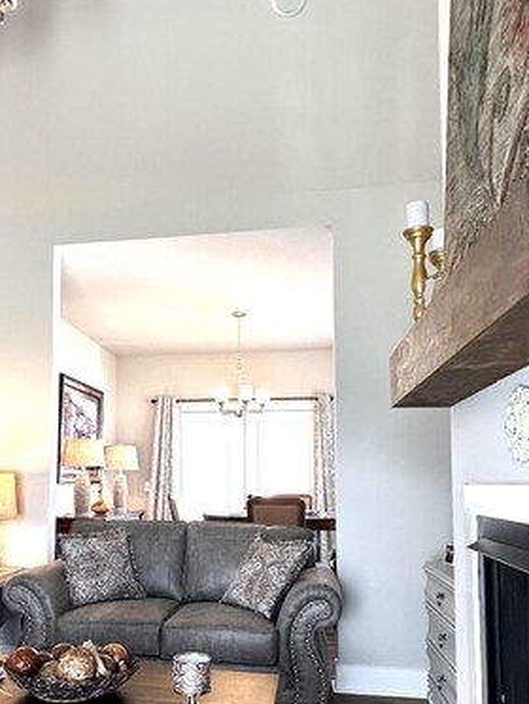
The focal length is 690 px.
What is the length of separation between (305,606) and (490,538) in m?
1.64

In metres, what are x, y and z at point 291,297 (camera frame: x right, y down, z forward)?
(0.19, -0.44, 6.23)

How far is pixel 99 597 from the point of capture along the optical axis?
3.75 metres

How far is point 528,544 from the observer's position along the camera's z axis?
5.54 feet

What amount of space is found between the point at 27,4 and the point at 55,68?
0.35 metres

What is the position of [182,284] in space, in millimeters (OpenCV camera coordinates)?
(-709, -524, 5684)

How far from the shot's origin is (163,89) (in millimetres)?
3968

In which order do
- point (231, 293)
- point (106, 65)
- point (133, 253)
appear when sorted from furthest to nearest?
point (231, 293) → point (133, 253) → point (106, 65)

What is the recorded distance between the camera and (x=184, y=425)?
27.7ft

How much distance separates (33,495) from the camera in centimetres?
420

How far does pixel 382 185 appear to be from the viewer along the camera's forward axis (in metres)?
4.40

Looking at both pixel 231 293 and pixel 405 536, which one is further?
pixel 231 293

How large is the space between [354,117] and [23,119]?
190 centimetres

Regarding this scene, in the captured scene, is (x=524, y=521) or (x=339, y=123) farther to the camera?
(x=339, y=123)

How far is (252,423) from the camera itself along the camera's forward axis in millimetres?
8425

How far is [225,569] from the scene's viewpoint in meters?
4.06

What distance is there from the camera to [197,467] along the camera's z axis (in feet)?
27.5

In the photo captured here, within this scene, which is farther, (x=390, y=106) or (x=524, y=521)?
(x=390, y=106)

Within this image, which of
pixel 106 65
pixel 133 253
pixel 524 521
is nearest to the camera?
pixel 524 521

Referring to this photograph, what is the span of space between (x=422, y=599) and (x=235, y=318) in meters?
3.61

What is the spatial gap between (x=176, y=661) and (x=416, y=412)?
8.37 feet

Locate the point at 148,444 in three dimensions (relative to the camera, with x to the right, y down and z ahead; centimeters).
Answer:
(-148, 119, 836)

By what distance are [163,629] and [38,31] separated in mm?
3215
